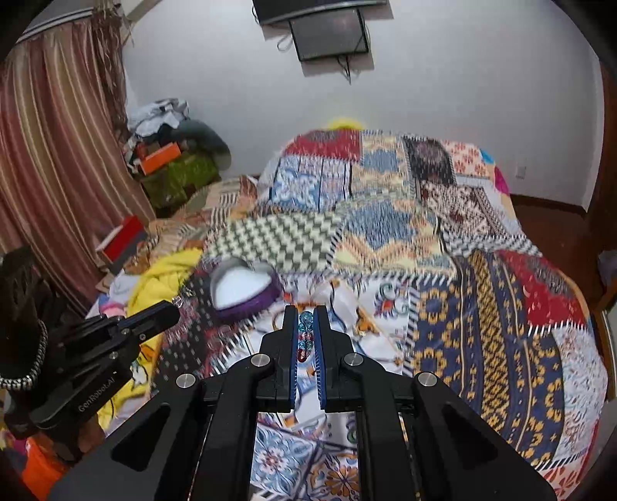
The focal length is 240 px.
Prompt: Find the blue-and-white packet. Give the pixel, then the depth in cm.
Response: not in the image

